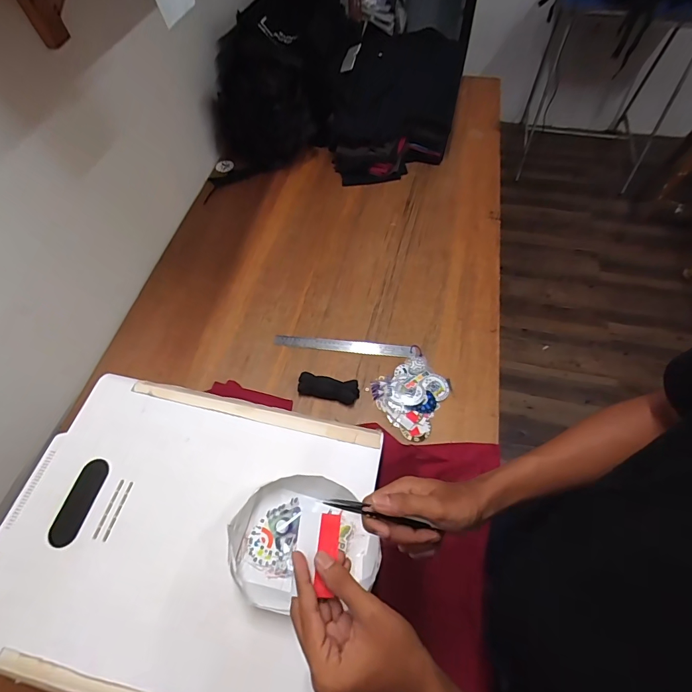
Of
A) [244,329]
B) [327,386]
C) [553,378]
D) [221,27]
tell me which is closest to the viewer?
[327,386]

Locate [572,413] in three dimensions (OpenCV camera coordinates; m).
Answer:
(0.948, 0.284, 1.604)

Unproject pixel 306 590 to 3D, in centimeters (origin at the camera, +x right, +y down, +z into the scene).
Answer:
(-3.4, 21.2, 33.2)

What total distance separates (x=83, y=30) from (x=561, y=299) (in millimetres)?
2050

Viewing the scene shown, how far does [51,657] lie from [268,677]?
0.28m

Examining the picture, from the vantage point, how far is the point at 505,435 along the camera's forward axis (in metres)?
1.60

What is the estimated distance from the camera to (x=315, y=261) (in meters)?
1.02

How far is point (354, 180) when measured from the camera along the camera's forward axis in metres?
1.18

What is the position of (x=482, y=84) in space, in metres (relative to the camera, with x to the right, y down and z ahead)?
(0.536, -1.030, 1.509)

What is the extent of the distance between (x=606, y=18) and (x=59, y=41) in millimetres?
2296

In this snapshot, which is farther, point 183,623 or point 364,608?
point 183,623

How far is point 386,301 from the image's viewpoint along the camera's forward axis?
0.96m

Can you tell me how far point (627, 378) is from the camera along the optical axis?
1.72 m

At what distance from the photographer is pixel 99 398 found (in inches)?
25.56

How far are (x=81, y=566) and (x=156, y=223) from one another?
0.83m

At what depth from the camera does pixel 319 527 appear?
1.193ft

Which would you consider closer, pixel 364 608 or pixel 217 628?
pixel 364 608

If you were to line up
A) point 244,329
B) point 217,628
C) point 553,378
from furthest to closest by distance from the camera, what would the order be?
1. point 553,378
2. point 244,329
3. point 217,628

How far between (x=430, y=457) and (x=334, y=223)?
0.69 metres

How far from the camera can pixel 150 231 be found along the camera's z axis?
1.03 m

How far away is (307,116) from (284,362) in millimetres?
759

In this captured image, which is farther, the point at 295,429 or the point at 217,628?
the point at 295,429

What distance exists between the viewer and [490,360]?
86.7cm
